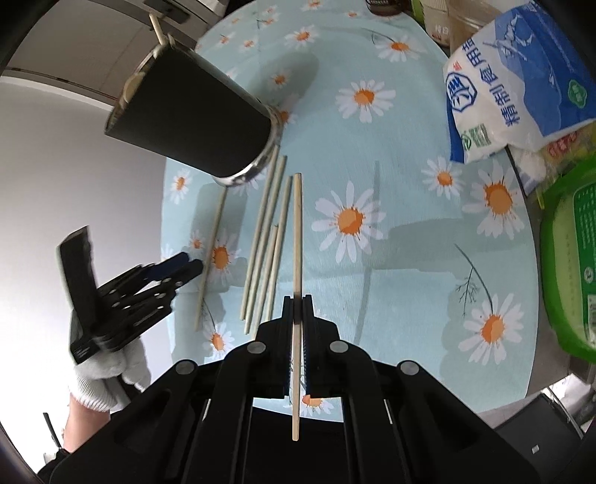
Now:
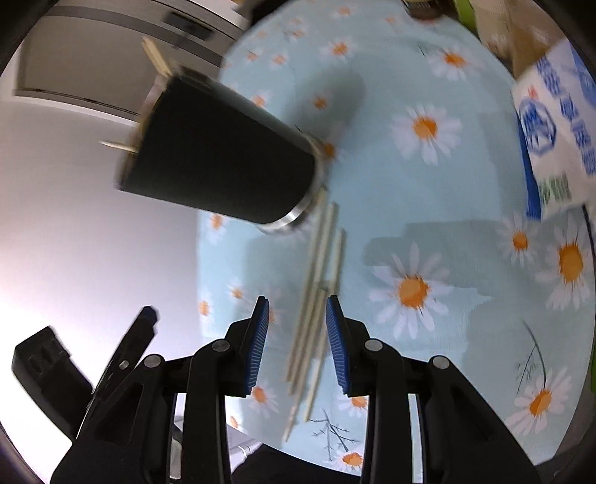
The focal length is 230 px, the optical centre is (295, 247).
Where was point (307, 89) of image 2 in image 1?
[270, 68]
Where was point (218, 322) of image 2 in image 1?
hidden
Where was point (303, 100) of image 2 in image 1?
[265, 77]
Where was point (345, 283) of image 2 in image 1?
[292, 218]
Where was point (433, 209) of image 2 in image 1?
[366, 155]
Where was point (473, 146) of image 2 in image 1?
[404, 109]
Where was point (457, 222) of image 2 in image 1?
[387, 164]
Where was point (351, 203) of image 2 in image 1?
[298, 154]
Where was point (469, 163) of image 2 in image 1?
[399, 122]
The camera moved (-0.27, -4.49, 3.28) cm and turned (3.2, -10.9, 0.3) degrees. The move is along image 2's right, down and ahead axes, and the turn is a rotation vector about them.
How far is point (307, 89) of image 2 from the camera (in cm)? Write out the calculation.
In image 1: (270, 68)
Lens distortion: too large to triangulate
Depth: about 24.3 cm
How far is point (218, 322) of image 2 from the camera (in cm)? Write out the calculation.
In image 1: hidden, so can't triangulate
Depth: about 29.7 cm
